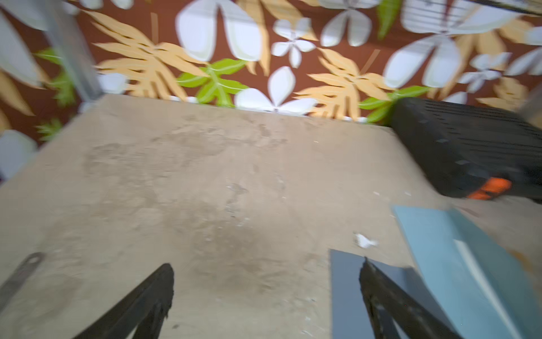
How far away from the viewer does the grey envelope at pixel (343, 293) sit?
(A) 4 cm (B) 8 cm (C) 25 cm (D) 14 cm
(C)
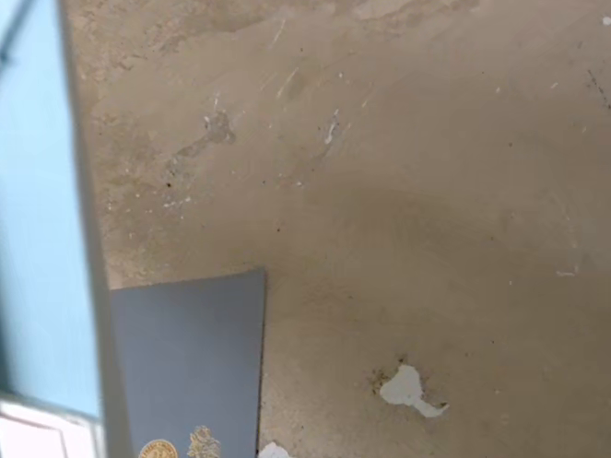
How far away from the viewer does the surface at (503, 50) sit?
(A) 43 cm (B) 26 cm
(A)
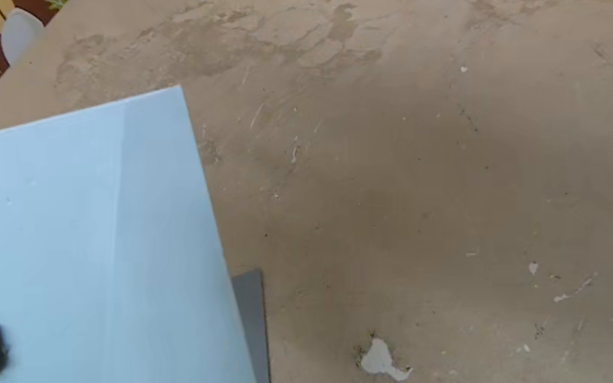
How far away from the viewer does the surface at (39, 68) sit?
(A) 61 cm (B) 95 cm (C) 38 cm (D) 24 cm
(A)
